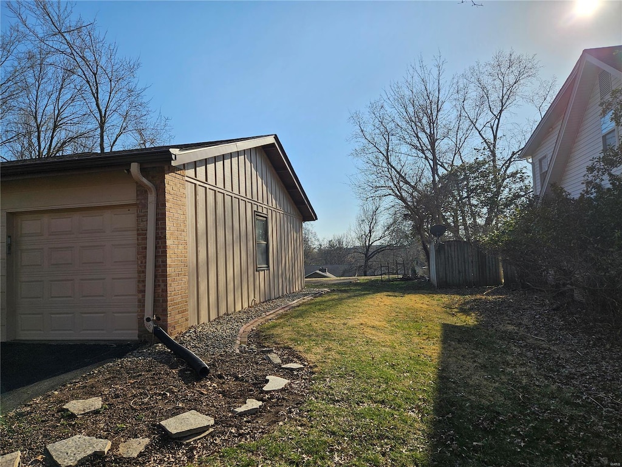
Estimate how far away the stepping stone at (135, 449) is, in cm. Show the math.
Opposite edges: (118, 446), (147, 445)
True span: about 21.9 cm
Span in pixels = sqrt((147 - 118)^2 + (446 - 445)^2) = 29 px
Focal length: about 360 px
Distance = focal length * true span / span in pixels = 360 * 21.9 / 29 = 271.9 cm
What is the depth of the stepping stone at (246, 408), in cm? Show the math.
Opposite edges: (237, 414), (256, 399)
True span: about 23.3 cm
Span in pixels = sqrt((256 - 237)^2 + (414 - 399)^2) = 24 px
Distance = focal length * true span / span in pixels = 360 * 23.3 / 24 = 349.5 cm
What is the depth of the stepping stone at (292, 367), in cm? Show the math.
Opposite edges: (281, 367), (304, 367)
True span: about 29.6 cm
Span in pixels = 304 - 281 = 23 px
Distance = focal length * true span / span in pixels = 360 * 29.6 / 23 = 463.3 cm
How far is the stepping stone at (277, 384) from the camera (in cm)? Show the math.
Opposite edges: (262, 389), (289, 381)
True span: about 31.4 cm
Span in pixels = sqrt((289 - 262)^2 + (389 - 381)^2) = 28 px
Distance = focal length * true span / span in pixels = 360 * 31.4 / 28 = 403.7 cm
